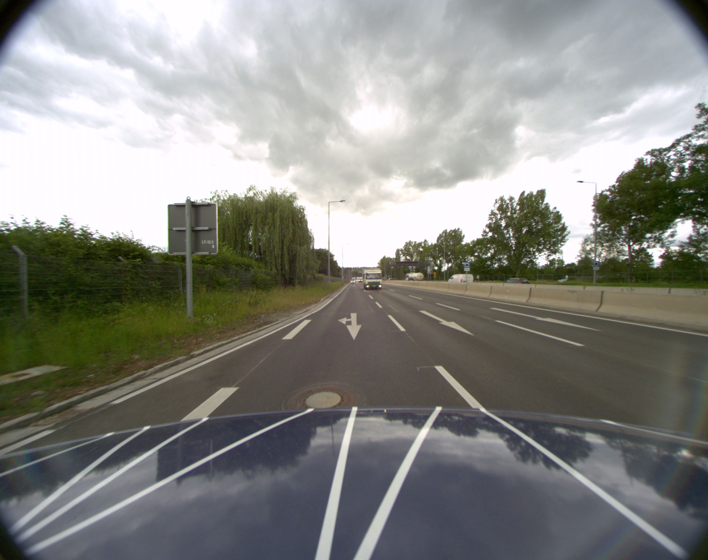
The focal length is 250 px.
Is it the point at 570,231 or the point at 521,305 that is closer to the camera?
the point at 521,305

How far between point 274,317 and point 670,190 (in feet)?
87.0

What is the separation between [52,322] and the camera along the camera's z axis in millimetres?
6306

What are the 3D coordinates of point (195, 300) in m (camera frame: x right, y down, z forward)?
(-6.66, 0.72, 10.39)

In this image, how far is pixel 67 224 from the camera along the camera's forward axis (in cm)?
774

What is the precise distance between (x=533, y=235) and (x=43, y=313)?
183 ft

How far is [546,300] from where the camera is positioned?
36.5ft

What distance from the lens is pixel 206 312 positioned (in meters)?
9.39

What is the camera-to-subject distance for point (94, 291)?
25.5ft

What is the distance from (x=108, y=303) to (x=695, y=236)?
159ft

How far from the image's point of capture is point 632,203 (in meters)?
17.8

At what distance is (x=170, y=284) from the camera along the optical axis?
11.5m

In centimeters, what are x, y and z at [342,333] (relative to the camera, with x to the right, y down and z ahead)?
(-41, 158, 771)

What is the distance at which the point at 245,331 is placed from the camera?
8.25 metres

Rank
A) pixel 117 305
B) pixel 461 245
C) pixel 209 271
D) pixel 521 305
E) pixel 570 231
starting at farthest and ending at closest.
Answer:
pixel 461 245 → pixel 570 231 → pixel 209 271 → pixel 521 305 → pixel 117 305

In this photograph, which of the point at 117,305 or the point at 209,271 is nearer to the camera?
the point at 117,305

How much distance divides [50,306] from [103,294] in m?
1.74

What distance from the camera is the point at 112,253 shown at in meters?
8.98

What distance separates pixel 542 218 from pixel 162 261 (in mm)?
54224

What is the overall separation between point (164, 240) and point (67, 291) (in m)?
2.77

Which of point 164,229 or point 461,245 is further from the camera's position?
point 461,245

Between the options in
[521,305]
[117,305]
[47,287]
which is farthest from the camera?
[521,305]

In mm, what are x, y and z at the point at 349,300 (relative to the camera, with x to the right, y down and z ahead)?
(-416, 1321, 18753)
